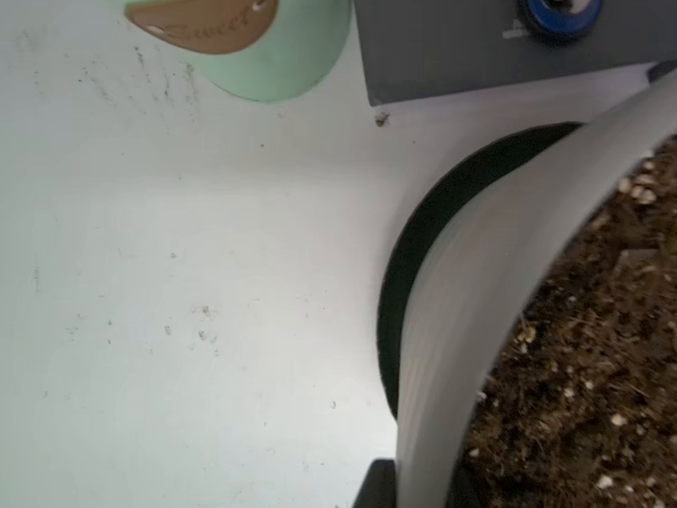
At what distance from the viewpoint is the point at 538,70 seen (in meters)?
0.18

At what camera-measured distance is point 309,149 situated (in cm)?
25.2

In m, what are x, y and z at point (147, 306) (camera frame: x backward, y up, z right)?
(-0.277, -0.031, -0.116)

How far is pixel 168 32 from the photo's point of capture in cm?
17.5

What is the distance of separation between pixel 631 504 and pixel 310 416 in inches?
7.17

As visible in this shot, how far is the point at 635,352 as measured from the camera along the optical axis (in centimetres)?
12.3

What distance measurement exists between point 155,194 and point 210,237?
0.139 ft

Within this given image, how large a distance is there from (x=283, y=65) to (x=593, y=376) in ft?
0.66

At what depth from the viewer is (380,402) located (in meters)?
0.25

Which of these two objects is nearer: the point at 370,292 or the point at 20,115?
the point at 370,292

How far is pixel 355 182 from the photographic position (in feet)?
0.81

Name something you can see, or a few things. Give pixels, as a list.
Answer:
- black round saucer (411,251)

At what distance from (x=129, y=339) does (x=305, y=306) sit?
0.11 m

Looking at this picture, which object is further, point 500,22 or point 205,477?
point 205,477

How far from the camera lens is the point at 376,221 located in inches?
9.62

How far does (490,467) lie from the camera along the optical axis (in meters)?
0.14

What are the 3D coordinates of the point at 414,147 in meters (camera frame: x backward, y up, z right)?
(-0.238, 0.062, 0.048)

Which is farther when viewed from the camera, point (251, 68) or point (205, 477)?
point (205, 477)
